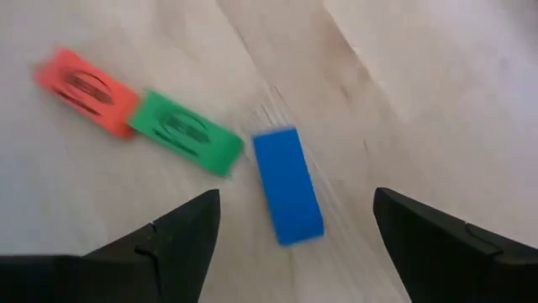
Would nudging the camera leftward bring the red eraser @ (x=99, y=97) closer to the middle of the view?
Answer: yes
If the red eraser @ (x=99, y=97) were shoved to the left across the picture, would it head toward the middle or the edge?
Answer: the edge
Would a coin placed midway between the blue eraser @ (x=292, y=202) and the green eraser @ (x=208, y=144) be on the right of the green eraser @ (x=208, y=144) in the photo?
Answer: yes
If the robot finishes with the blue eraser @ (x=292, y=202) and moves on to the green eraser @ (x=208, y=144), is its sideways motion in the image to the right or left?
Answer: left
